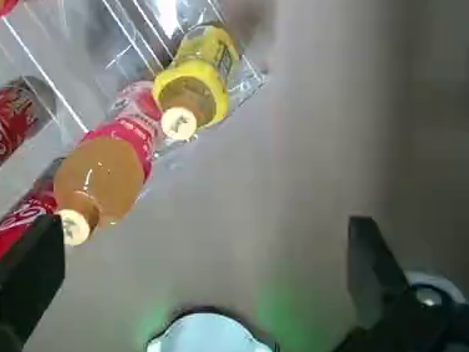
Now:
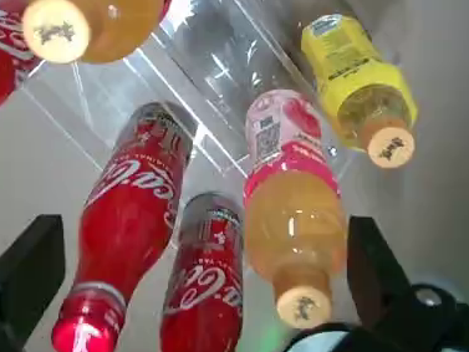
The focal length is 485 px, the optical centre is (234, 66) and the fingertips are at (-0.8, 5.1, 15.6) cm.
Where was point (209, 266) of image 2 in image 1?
[35, 205]
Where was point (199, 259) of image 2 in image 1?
[31, 199]
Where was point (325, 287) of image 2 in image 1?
[92, 218]
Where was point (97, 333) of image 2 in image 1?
out of view
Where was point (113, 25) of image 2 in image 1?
out of view
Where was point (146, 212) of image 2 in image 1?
out of view
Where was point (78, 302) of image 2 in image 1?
out of view
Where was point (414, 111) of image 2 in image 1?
[223, 103]
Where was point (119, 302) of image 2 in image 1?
out of view
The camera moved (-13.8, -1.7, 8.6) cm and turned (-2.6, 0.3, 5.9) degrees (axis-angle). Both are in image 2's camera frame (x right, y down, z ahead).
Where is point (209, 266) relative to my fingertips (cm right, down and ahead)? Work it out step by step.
Match in image 1: (35, 205)
Lens distortion: small
Without the rotation = (35, 205) rotated by (2.6, -0.3, -5.9) degrees = (49, 201)
Disparity in x = 49 - 209 = -160 px
Pixels from centre = 49 - 234 = -185 px
Depth = (focal length * move right - pixels from centre * move ahead) / disparity = (485 * (-13.8) - (-185) * 8.6) / (-160) = (-6693 - (-1591)) / (-160) = -5102 / (-160) = 31.9 cm
Right of the camera: about -1.7 cm
Down from the camera: about 13.3 cm
From the fingertips = (right, down, depth) - fingertips = (-1.7, 13.3, 31.9) - (-0.8, 5.1, 15.6) = (-0.9, 8.2, 16.3) cm
Between the fingers? no
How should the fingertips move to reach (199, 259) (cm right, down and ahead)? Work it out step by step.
Match in image 1: (31, 199)
Lens distortion: small
Without the rotation = (31, 199) rotated by (2.6, -0.3, -5.9) degrees = (44, 196)
Disparity in x = 44 - 199 = -155 px
Pixels from centre = 44 - 234 = -190 px
Depth = (focal length * move right - pixels from centre * move ahead) / disparity = (485 * (-13.8) - (-190) * 8.6) / (-155) = (-6693 - (-1634)) / (-155) = -5059 / (-155) = 32.6 cm
Right of the camera = (x - centre x) * depth / focal length = (199 - 234) * 32.6 / 485 = -2.4 cm
Down from the camera = (y - centre y) * depth / focal length = (259 - 66) * 32.6 / 485 = 13.0 cm
From the fingertips = (right, down, depth) - fingertips = (-2.4, 13.0, 32.6) - (-0.8, 5.1, 15.6) = (-1.6, 7.9, 17.0) cm
Between the fingers? no
